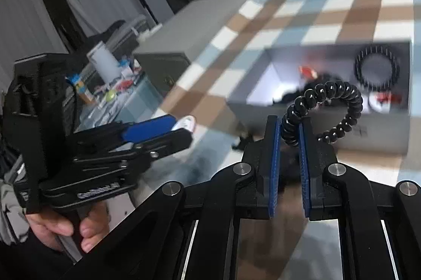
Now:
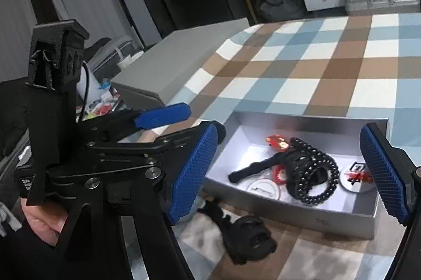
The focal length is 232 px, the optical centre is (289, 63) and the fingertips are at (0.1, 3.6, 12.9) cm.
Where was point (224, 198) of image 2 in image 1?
[258, 129]
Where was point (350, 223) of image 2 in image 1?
[387, 128]
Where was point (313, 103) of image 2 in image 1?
[340, 40]
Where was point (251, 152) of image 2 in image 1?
[283, 87]
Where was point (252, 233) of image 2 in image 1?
[291, 153]
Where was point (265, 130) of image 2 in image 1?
[296, 64]
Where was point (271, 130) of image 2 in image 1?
[303, 62]
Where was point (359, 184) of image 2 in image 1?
[388, 104]
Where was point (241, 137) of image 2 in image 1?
[272, 73]
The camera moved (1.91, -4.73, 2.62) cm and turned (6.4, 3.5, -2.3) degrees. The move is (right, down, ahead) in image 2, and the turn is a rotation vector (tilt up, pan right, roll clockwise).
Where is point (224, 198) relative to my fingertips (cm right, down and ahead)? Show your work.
In image 1: (258, 129)
Lens distortion: too large to triangulate
Depth by eye ≈ 20.9 cm
Right of the camera ≈ -6.9 cm
Down from the camera ≈ 14.3 cm
Offset = (right, down, depth) - fingertips = (-6.9, 14.3, 20.9) - (0.1, 3.6, 12.9) = (-7.0, 10.7, 8.0) cm
Would closing now pinch that exact spot? no
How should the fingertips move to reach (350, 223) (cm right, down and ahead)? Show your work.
In image 1: (387, 128)
Lens distortion: too large to triangulate
Depth by eye ≈ 14.0 cm
Right of the camera ≈ 4.5 cm
Down from the camera ≈ 12.0 cm
Offset = (right, down, depth) - fingertips = (4.5, 12.0, 14.0) - (0.1, 3.6, 12.9) = (4.4, 8.4, 1.1) cm
Would closing now pinch that exact spot? no
